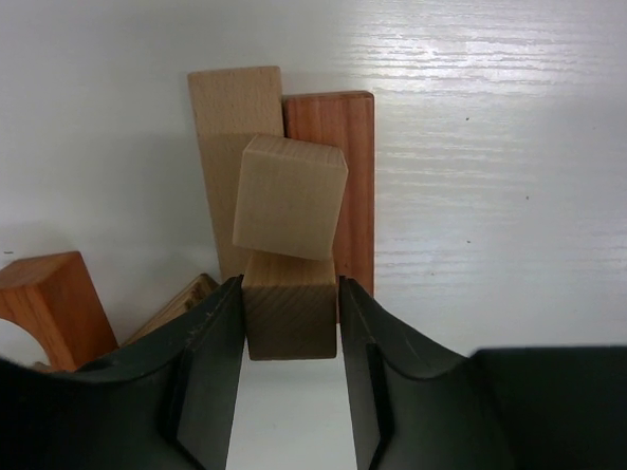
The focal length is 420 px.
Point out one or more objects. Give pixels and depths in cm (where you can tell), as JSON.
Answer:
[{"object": "long reddish-brown wooden bar", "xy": [353, 171]}, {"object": "light tan wooden block", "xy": [290, 324], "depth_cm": 13.0}, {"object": "long light tan wooden bar", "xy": [226, 118], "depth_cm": 13.9}, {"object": "light tan wooden cube", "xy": [290, 198], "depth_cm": 11.4}]

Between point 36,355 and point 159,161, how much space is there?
0.12 m

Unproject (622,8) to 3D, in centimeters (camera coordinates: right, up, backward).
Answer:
(10.3, 7.5, -13.8)

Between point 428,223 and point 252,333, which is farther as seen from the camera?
point 428,223

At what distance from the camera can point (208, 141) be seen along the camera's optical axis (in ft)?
0.46

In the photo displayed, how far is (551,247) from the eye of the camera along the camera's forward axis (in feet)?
0.56

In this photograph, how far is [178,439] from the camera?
72 mm

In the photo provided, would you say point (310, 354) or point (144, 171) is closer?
point (310, 354)

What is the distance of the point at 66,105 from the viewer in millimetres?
148

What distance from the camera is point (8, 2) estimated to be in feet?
0.45

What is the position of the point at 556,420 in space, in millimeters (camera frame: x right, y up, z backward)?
(18, -14, -31)

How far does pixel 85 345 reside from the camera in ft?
0.54

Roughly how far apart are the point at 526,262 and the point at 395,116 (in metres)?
0.08

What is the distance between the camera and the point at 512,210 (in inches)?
6.46

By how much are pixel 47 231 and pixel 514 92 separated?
0.19 m

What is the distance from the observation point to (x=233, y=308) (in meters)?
0.12

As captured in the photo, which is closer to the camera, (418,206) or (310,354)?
(310,354)

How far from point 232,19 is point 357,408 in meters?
0.13
